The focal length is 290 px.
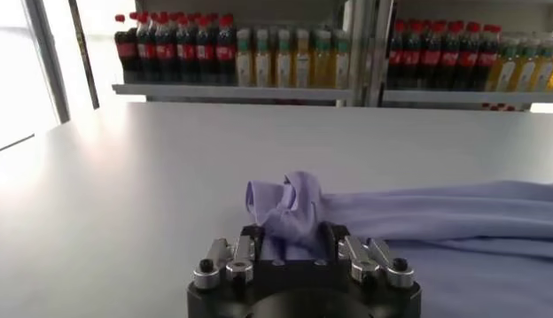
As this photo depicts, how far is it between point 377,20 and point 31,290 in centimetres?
100.0

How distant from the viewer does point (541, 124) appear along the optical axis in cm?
52.9

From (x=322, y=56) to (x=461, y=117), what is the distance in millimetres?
630

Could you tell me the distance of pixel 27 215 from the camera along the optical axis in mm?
251

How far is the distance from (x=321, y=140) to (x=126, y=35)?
941 millimetres

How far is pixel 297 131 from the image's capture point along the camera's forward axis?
45.7 centimetres

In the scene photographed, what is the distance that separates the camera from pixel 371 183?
320mm

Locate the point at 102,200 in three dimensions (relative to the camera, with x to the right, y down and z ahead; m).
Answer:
(-0.166, 0.040, 0.276)

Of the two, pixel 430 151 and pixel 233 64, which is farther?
pixel 233 64

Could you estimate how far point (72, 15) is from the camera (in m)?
0.901

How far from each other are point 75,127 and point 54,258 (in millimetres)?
302

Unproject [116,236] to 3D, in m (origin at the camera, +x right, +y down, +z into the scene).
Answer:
(-0.129, 0.062, 0.233)

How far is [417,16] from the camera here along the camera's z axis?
1.328m

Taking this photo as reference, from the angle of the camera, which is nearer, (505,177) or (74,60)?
(505,177)

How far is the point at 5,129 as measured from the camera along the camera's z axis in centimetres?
189.3

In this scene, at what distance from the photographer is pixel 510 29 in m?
1.369

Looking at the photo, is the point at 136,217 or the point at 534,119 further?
the point at 534,119
